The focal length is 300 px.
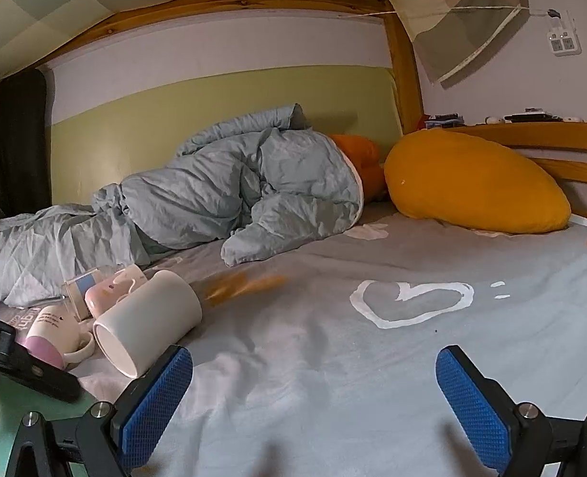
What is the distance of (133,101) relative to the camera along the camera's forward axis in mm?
876

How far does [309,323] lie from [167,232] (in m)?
0.492

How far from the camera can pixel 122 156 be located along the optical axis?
90.4 centimetres

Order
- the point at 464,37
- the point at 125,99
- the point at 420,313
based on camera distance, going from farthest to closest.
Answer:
the point at 125,99 > the point at 464,37 > the point at 420,313

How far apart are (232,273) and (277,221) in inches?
6.41

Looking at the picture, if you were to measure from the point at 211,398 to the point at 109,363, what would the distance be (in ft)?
0.540

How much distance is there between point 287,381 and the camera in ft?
0.711

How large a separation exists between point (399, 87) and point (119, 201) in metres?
1.133

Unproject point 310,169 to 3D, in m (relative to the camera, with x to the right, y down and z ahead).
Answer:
(0.046, -0.186, 0.782)

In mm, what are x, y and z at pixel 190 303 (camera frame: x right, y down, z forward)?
(-118, 72, 312)

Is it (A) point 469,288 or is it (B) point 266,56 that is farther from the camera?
(B) point 266,56

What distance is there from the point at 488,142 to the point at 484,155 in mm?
59

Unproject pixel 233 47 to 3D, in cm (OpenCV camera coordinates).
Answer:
(-23.7, -72.3, 92.5)

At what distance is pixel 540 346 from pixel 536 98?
80.4 centimetres

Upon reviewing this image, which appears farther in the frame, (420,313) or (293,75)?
(293,75)

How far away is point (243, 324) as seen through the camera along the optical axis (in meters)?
0.323

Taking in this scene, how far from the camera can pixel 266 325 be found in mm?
313

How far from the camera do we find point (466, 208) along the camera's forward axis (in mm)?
527

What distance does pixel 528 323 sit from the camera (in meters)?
0.198

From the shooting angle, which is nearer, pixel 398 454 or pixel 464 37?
pixel 398 454

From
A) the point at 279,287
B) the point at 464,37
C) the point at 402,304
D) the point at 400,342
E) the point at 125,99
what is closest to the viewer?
the point at 400,342

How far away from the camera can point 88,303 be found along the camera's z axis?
31.8 centimetres

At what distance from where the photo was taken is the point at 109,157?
2.922 feet
